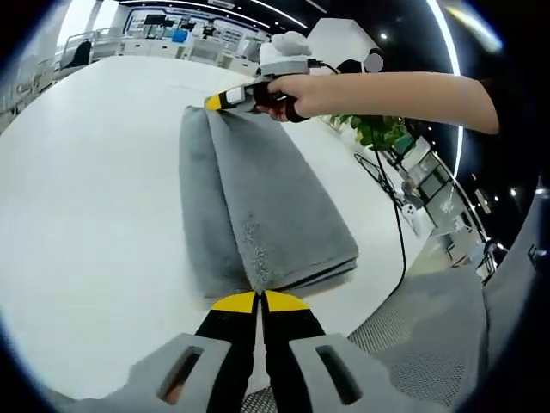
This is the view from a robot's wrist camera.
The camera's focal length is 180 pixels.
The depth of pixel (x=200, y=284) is 5.0 inches.
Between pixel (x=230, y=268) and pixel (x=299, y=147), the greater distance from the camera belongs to pixel (x=299, y=147).
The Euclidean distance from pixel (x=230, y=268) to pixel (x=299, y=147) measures 13.3 inches.
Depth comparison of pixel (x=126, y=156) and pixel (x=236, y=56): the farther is pixel (x=236, y=56).
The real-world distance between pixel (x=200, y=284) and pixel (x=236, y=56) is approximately 117.3 inches.
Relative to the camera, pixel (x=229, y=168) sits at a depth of 7.6 inches.
